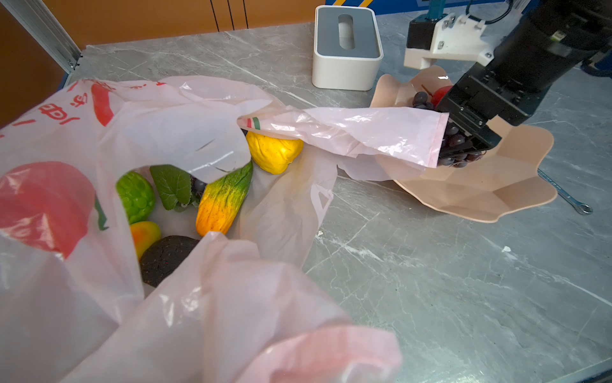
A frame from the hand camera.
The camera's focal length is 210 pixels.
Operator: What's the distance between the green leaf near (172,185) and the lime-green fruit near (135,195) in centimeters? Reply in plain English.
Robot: A string stretched from the green leaf near (172,185) to the lime-green fruit near (135,195) would measure 5.0cm.
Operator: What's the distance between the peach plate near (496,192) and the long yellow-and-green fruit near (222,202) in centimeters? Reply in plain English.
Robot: A string stretched from the peach plate near (496,192) to the long yellow-and-green fruit near (222,202) would measure 36.8cm.
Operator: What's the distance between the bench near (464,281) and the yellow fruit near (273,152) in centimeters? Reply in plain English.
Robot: A string stretched from the bench near (464,281) to the yellow fruit near (273,152) would measure 28.4cm.
